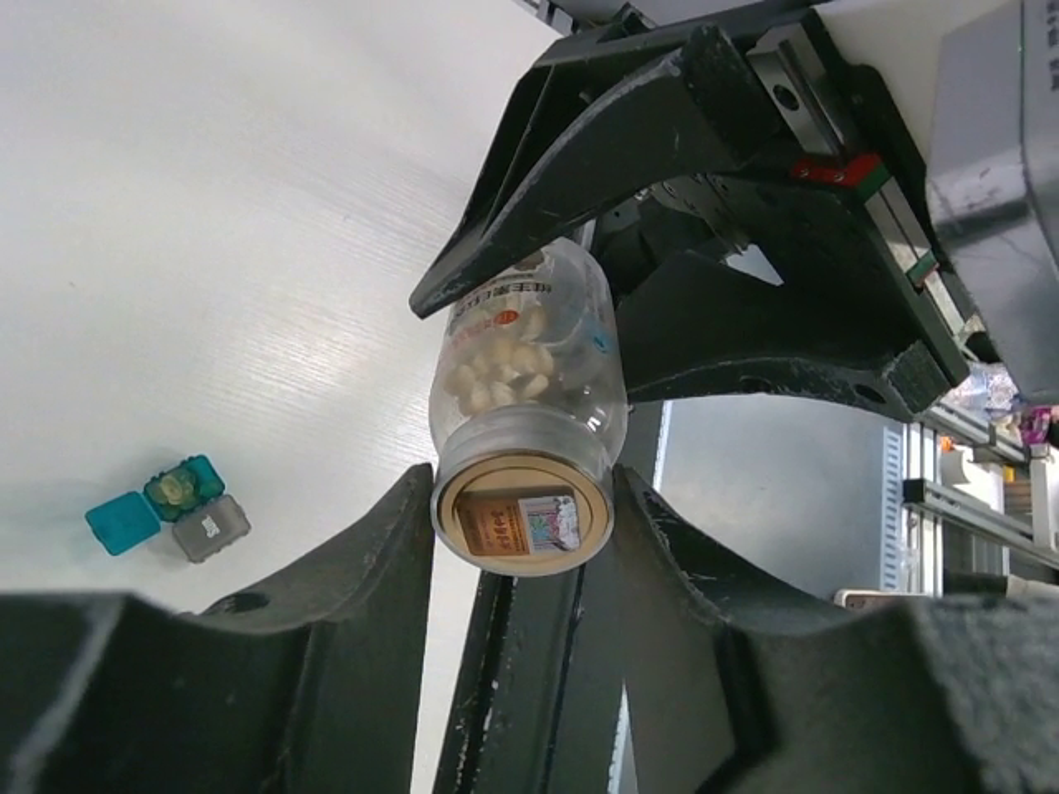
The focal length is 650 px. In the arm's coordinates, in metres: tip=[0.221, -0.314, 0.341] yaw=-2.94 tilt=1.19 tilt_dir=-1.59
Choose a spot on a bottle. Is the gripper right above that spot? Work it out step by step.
Bottle: at (527, 396)
Spot straight below the gripper: (293, 537)
Offset right in the image ≈ -0.001 m
Offset up in the image ≈ 0.020 m
Image right, in the arm's axes = (cos(yaw), sin(yaw)) = (cos(-2.94), sin(-2.94)) = (-0.980, -0.200)
Image up, in the arm's axes = (-sin(yaw), cos(yaw)) = (0.200, -0.980)
Move = offset right × image right + offset up × image up = -0.001 × (-0.980, -0.200) + 0.020 × (0.200, -0.980) = (0.005, -0.019) m
Goal = tip + move = (0.221, -0.314) + (0.005, -0.019) = (0.226, -0.333) m
Length of the move = √(0.005² + (-0.019)²) = 0.01965 m
Lined up (within 0.02 m)? 0.01965 < 0.02, so yes
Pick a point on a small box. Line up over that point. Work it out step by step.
Small box: at (215, 525)
Spot straight below the gripper: (293, 537)
Offset right in the image ≈ -0.050 m
Offset up in the image ≈ 0.005 m
Image right, in the arm's axes = (cos(yaw), sin(yaw)) = (cos(-2.94), sin(-2.94)) = (-0.980, -0.200)
Image up, in the arm's axes = (-sin(yaw), cos(yaw)) = (0.200, -0.980)
Move = offset right × image right + offset up × image up = -0.050 × (-0.980, -0.200) + 0.005 × (0.200, -0.980) = (0.050, 0.005) m
Goal = tip + move = (0.221, -0.314) + (0.050, 0.005) = (0.271, -0.309) m
Length of the move = √(0.050² + 0.005²) = 0.050 m
Already lined up (within 0.02 m)? 0.050 ≥ 0.02, so no
